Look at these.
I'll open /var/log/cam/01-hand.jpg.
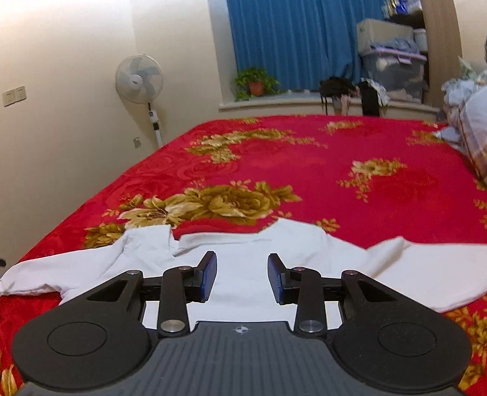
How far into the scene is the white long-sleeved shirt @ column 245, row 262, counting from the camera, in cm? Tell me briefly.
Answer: 35 cm from the camera.
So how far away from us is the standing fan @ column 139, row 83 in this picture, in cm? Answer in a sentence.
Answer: It's roughly 160 cm from the lens.
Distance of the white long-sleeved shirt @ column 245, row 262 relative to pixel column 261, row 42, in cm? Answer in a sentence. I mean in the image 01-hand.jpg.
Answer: It's about 249 cm.
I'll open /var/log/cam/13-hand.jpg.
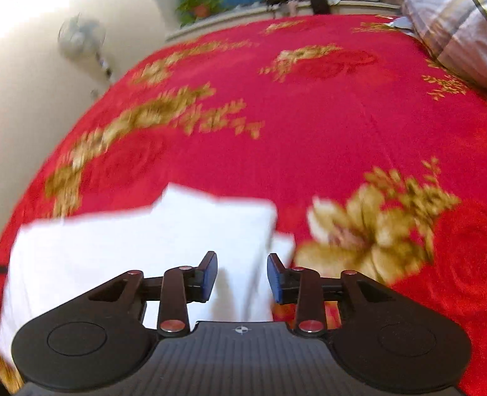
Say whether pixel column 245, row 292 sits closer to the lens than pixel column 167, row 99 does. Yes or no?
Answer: Yes
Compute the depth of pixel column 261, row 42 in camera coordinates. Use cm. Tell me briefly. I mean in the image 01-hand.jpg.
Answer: 211 cm or so.
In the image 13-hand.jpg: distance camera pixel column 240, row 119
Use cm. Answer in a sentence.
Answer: It's roughly 39 cm from the lens.
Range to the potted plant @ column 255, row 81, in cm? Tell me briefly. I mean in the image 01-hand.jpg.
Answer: Somewhere near 206 cm.
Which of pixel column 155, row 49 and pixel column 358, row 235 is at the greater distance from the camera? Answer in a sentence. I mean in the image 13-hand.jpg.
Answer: It's pixel column 155, row 49.
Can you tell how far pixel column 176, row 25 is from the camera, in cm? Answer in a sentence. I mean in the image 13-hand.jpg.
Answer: Its depth is about 167 cm.
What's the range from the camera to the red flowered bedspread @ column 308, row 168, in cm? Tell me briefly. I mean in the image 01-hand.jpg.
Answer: About 68 cm from the camera.
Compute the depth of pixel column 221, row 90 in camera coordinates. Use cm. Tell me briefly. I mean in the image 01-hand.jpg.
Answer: 189 cm, roughly.
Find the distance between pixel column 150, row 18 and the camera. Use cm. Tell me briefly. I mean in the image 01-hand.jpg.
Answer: 159 cm, roughly.
